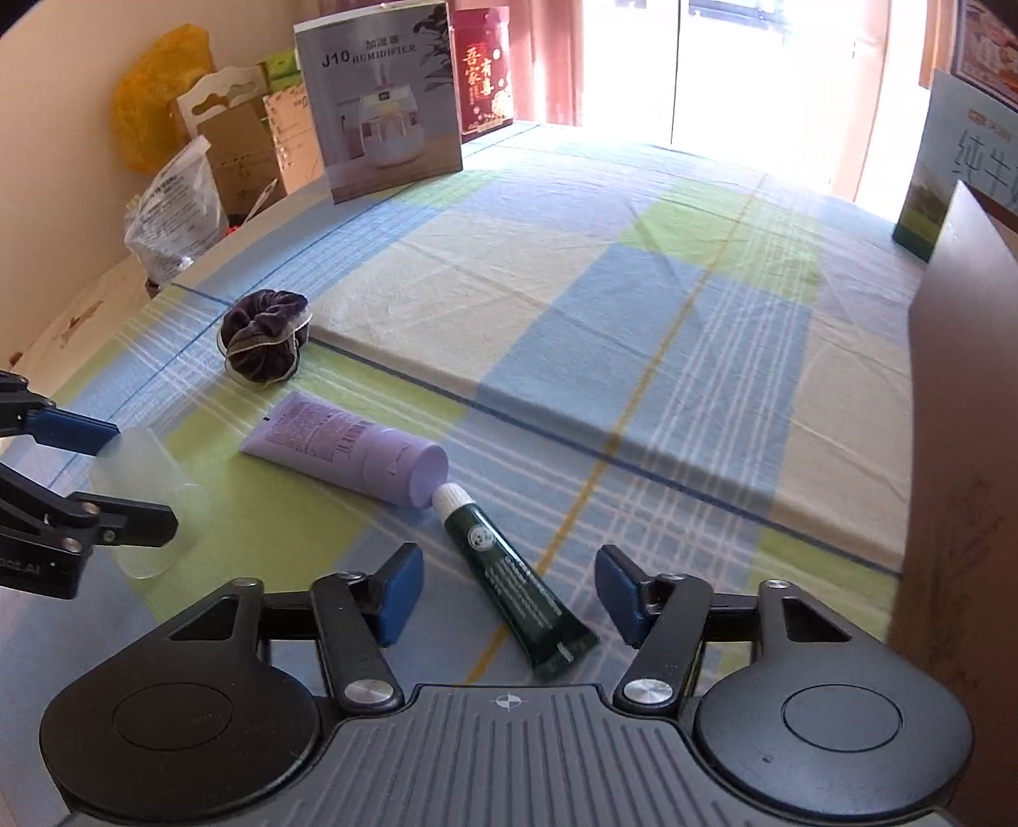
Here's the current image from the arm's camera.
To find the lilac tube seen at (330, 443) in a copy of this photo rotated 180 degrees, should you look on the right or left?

right

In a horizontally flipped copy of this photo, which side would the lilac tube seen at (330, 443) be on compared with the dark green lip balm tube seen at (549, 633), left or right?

right

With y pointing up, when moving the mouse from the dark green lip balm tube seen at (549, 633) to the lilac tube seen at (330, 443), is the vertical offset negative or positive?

positive

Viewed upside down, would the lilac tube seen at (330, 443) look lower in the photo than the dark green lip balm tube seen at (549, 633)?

yes

